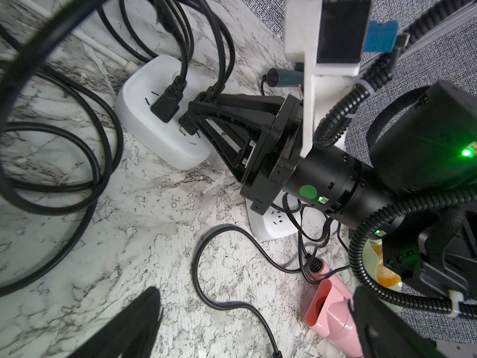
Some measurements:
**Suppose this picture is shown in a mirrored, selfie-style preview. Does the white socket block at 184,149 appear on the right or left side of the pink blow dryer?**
Right

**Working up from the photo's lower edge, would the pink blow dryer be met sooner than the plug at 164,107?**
Yes

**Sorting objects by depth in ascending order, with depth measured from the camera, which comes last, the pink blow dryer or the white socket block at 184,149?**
The pink blow dryer

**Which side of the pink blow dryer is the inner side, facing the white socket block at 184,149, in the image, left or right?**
Left

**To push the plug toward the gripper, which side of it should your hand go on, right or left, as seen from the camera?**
Left

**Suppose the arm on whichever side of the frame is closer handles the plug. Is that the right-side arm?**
No

